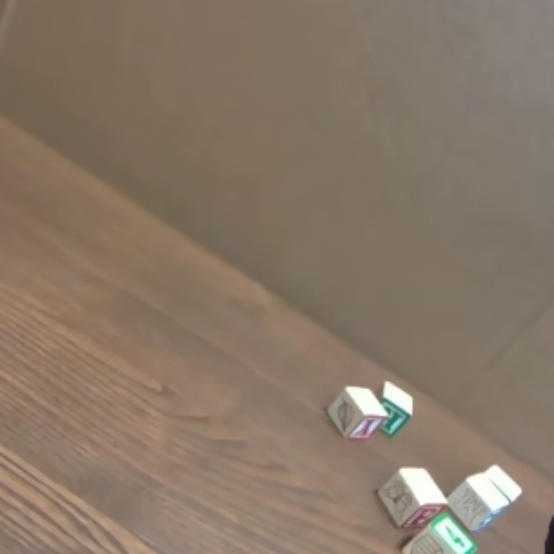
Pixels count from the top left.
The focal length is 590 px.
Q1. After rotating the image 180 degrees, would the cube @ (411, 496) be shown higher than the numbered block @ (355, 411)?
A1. yes

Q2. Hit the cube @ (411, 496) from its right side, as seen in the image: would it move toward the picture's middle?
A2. yes

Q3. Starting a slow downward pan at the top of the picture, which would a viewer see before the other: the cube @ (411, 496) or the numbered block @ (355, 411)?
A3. the numbered block

